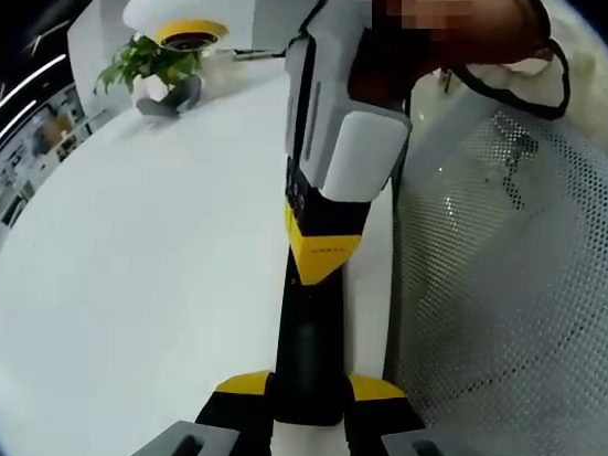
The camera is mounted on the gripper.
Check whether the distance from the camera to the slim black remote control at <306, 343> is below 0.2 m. yes
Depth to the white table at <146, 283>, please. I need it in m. Approximately 0.159 m.
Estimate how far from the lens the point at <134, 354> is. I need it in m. That's 0.118 m.
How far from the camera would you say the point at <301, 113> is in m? Approximately 0.091 m.
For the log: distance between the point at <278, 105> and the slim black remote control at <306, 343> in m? Around 0.428 m.
